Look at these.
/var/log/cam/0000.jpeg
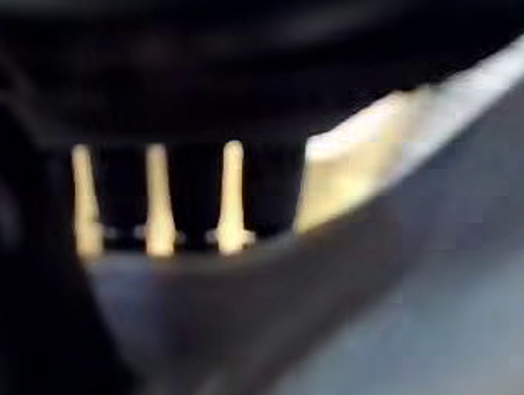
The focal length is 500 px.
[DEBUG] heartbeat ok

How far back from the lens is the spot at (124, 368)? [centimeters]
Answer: 8.3cm
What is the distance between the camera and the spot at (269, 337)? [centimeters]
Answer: 9.1cm
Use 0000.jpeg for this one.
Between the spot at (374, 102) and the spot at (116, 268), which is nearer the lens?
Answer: The spot at (374, 102)
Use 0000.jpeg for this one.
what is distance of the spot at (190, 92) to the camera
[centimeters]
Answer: 6.1cm
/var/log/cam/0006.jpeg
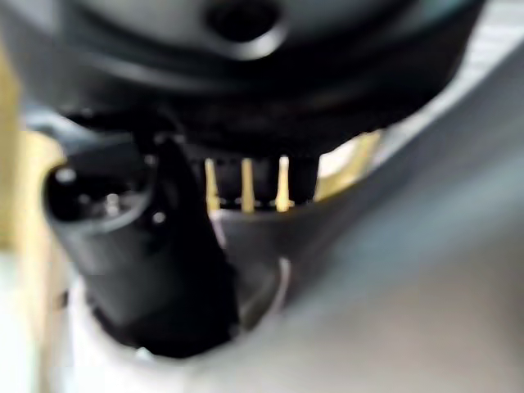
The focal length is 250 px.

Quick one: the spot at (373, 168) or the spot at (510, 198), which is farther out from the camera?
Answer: The spot at (373, 168)
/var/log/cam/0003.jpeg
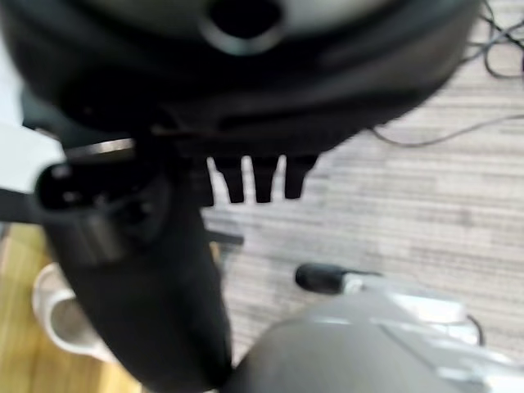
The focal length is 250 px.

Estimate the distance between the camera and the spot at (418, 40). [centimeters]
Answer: 4.3cm
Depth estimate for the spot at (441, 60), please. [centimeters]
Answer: 4.6cm
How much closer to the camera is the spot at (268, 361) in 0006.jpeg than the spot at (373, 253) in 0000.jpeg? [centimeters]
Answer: 3.6cm
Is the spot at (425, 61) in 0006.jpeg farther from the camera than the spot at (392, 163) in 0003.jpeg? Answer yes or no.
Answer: No
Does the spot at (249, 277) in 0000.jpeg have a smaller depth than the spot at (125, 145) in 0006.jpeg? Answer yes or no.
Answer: No
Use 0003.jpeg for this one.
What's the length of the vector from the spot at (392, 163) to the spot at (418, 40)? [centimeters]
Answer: 57.0cm
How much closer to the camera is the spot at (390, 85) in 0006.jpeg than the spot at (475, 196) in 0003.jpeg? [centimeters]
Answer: 44.3cm
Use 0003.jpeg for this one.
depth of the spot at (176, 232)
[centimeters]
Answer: 6.1cm
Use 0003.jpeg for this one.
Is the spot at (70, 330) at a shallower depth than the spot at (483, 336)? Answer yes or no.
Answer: Yes
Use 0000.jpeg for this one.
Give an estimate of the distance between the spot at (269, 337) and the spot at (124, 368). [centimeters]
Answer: 2.7cm
